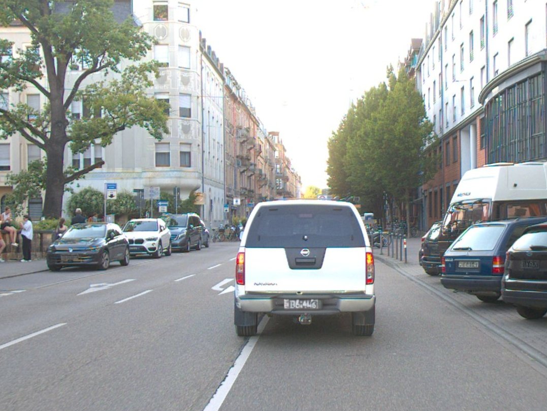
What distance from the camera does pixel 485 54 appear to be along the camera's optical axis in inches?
1828

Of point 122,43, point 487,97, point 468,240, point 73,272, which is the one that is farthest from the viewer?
point 122,43

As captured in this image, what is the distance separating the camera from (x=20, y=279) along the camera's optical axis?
22716mm

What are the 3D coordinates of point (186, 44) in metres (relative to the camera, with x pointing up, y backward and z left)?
(11.83, -64.26, 6.70)

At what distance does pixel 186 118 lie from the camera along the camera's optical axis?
6413 cm

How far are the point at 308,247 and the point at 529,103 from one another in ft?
85.9

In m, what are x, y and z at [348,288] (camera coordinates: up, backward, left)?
(-0.94, -9.77, -0.90)

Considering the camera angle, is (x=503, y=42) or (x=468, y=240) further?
(x=503, y=42)

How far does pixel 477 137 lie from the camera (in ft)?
160

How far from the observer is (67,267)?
92.5ft

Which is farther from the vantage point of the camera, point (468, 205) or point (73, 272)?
point (73, 272)

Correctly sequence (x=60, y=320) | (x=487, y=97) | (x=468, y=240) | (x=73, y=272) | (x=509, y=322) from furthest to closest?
(x=487, y=97) > (x=73, y=272) > (x=468, y=240) > (x=60, y=320) > (x=509, y=322)

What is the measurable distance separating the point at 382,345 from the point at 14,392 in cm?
441

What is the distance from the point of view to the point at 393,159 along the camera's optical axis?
185ft

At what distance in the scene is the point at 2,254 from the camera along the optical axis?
30673 mm

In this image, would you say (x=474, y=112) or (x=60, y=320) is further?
(x=474, y=112)

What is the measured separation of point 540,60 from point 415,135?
2392 cm

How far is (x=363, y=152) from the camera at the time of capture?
58375 millimetres

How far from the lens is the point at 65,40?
4771 centimetres

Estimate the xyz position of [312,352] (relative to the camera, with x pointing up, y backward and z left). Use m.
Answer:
(-1.62, -9.49, -0.45)

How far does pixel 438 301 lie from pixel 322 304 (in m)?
6.11

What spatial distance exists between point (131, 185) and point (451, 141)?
2463 cm

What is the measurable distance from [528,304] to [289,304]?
418cm
